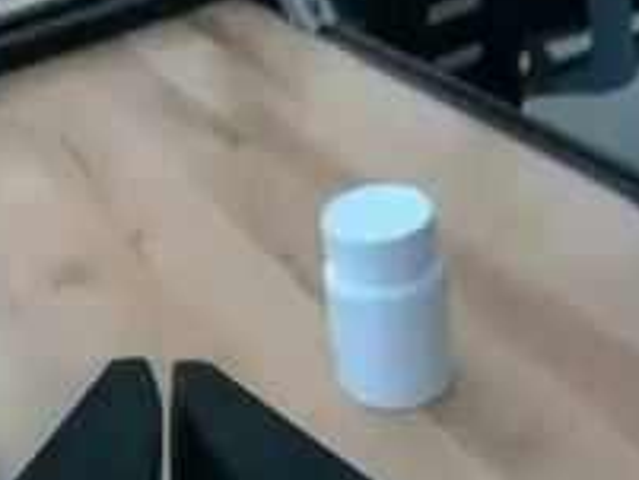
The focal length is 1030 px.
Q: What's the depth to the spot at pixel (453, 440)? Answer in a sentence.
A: The distance from the camera to the spot at pixel (453, 440) comes out to 16.1 inches.
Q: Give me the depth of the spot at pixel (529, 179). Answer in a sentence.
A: The depth at the spot at pixel (529, 179) is 23.1 inches.
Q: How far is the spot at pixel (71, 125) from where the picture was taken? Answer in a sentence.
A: In camera coordinates, the spot at pixel (71, 125) has a depth of 27.9 inches.
